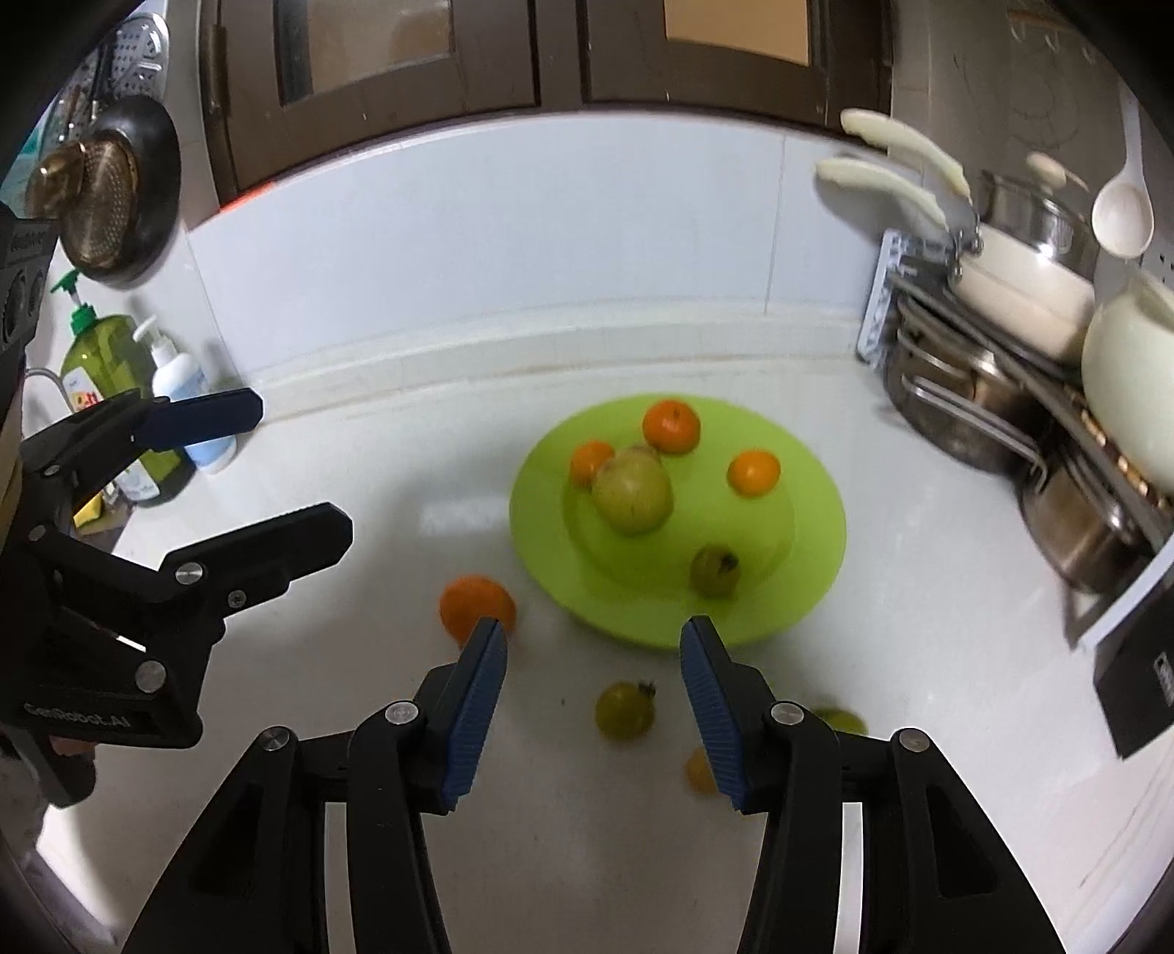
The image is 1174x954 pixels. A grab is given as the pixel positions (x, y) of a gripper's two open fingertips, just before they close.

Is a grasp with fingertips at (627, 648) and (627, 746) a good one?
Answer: No

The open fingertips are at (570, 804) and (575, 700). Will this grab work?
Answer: No

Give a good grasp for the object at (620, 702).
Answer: [[575, 712], [674, 717]]

